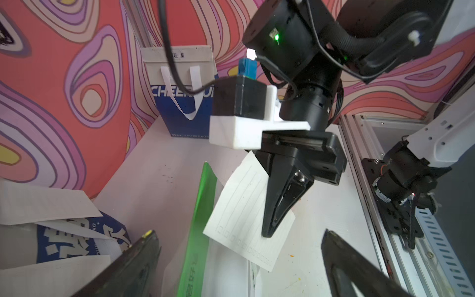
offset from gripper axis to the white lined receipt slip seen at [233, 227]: 4 millimetres left, then 35 millimetres down
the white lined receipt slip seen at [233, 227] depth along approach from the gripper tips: 36 millimetres
